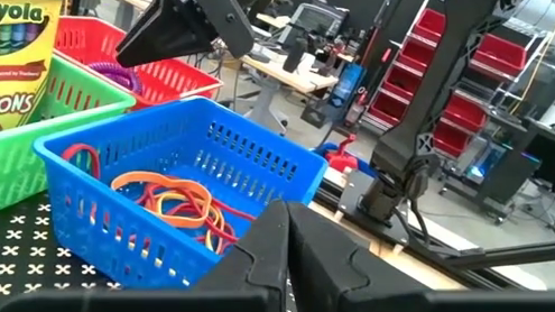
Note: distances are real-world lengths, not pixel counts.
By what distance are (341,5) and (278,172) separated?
4.10 metres

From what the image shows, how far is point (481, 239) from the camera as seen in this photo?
302.4cm

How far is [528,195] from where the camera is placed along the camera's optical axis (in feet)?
12.74

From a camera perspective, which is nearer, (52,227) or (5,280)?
(5,280)

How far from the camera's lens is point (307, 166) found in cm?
26.3

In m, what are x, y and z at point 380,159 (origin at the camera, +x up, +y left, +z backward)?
(-0.006, -0.165, -0.598)

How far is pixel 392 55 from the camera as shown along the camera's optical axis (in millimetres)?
3892

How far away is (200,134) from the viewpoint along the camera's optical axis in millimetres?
277

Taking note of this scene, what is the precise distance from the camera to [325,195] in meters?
0.64

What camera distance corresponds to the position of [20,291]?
14.6 centimetres

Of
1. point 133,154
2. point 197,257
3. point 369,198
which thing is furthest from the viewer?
point 369,198

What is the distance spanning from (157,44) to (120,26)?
8.301 feet

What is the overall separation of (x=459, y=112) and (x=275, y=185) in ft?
13.37

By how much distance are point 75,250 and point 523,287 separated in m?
0.71

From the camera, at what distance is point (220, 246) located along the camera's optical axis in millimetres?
213

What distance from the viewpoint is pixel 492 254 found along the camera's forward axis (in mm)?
572

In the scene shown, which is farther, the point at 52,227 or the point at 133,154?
the point at 133,154

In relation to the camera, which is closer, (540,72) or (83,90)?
(83,90)

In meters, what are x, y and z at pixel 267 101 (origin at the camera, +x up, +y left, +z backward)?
(0.349, 0.069, -2.339)

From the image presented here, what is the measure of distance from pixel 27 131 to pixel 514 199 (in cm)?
442.1

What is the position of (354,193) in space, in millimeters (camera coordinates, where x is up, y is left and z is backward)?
(-69, -141, -678)

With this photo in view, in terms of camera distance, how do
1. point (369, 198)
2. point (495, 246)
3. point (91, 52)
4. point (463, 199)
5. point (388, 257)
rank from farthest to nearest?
point (463, 199), point (495, 246), point (369, 198), point (388, 257), point (91, 52)

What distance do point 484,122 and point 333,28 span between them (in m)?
2.05
